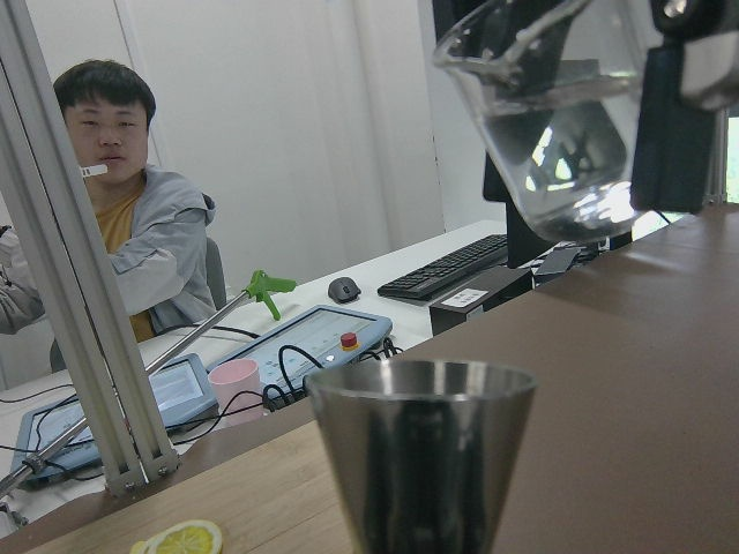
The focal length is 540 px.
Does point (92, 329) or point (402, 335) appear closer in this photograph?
point (92, 329)

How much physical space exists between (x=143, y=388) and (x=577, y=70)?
0.496 m

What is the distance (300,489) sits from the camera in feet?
1.577

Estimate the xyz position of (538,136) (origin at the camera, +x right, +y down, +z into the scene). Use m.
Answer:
(0.051, -0.043, 0.162)

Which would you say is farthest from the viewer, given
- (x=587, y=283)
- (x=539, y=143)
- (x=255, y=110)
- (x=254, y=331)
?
(x=255, y=110)

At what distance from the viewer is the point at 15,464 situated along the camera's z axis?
780 mm

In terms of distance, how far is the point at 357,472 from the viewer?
168mm

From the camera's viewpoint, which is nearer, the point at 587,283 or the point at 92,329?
the point at 92,329

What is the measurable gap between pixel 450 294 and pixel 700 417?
0.527 meters

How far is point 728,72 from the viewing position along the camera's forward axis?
4.91 inches

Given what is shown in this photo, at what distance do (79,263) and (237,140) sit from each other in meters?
2.153

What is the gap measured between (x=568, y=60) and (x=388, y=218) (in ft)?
8.240

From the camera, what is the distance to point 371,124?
252.3cm

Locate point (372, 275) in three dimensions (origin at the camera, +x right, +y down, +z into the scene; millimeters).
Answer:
(6, -12, 1391)

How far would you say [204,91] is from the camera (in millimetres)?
2383

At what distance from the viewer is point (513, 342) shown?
0.718 m

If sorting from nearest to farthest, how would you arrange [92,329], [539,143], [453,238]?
[539,143], [92,329], [453,238]

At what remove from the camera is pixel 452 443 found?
0.524 ft

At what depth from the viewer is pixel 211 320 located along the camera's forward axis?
1.047 metres

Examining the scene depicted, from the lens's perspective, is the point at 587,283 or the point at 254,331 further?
the point at 254,331

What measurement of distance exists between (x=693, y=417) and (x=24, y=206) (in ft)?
2.076

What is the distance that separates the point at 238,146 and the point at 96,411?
2166mm

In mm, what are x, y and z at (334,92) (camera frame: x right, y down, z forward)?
(-174, -906, 2598)
